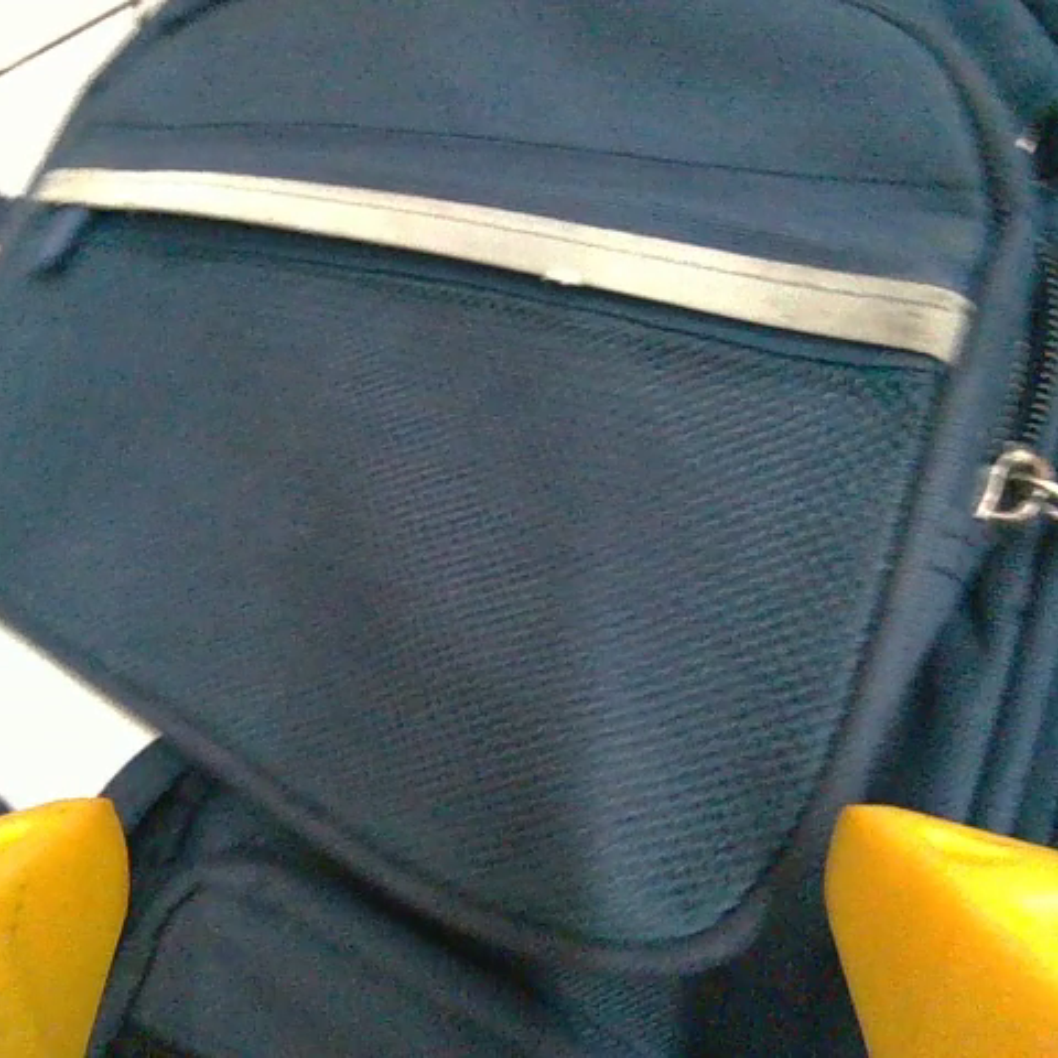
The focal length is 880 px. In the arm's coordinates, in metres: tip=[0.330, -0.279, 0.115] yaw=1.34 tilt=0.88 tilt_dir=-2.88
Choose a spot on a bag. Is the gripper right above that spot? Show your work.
Bag: at (499, 435)
Spot straight below the gripper: (604, 835)
Gap right in the image ≈ -0.015 m
Gap up in the image ≈ 0.064 m
Image right, in the arm's axes = (cos(yaw), sin(yaw)) = (cos(1.34), sin(1.34)) = (0.229, 0.973)
Image up, in the arm's axes = (-sin(yaw), cos(yaw)) = (-0.973, 0.229)
Move = gap right × image right + gap up × image up = -0.015 × (0.229, 0.973) + 0.064 × (-0.973, 0.229) = (-0.066, 0.000) m
Goal = tip + move = (0.330, -0.279) + (-0.066, 0.000) = (0.264, -0.279) m
Distance to move = √((-0.066)² + 0.000²) = 0.066 m
Lined up (within 0.02 m)? 0.066 ≥ 0.02, so no
